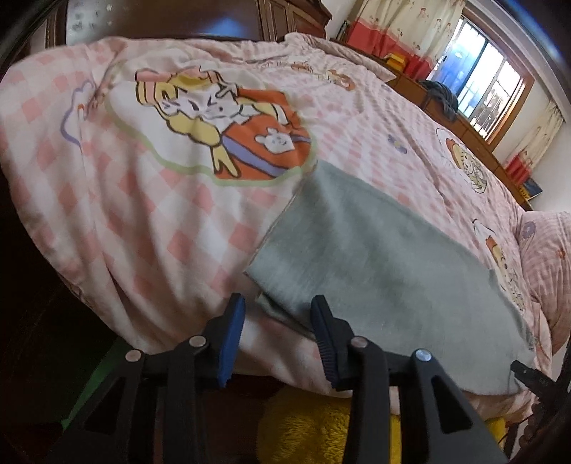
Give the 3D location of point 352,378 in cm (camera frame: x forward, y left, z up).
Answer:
(6.1, -2.6, -4.6)

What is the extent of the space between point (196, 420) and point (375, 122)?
1.876 ft

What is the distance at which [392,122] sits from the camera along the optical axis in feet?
1.610

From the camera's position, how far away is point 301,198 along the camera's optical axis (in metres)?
0.157

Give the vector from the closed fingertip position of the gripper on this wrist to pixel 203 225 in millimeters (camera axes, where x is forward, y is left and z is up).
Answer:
(1, 45, 47)

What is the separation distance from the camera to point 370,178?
227mm

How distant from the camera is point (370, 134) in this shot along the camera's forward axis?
357 millimetres

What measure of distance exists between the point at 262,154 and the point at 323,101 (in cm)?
27.5

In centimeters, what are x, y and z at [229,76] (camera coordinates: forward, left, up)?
(25.7, 7.2, 25.5)

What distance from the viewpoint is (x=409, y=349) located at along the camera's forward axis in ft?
0.392

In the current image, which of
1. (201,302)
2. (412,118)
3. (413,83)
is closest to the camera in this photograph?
(201,302)

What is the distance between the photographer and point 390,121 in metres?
0.483

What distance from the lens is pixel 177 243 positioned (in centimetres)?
12.5

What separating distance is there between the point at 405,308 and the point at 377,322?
1.19 inches

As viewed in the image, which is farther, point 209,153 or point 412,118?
point 412,118

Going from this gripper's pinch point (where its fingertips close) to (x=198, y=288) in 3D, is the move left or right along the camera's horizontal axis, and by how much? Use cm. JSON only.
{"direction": "left", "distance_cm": 4.5}

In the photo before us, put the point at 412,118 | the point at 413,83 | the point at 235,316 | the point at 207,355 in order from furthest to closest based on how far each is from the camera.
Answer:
1. the point at 413,83
2. the point at 412,118
3. the point at 235,316
4. the point at 207,355

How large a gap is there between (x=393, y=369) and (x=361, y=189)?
6.06 inches

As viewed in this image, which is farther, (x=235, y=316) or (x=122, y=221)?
(x=122, y=221)

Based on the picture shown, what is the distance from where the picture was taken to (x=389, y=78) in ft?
2.456

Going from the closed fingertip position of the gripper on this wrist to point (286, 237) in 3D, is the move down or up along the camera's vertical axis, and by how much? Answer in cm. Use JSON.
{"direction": "up", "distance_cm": 3.9}

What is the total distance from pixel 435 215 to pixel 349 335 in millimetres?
274

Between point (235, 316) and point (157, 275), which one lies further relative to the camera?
point (157, 275)

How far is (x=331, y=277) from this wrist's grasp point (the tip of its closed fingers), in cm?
3.9

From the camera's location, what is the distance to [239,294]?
111mm

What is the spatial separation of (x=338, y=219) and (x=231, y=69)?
1.010ft

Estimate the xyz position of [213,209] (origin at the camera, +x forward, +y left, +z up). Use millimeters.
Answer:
(138, 41, 23)
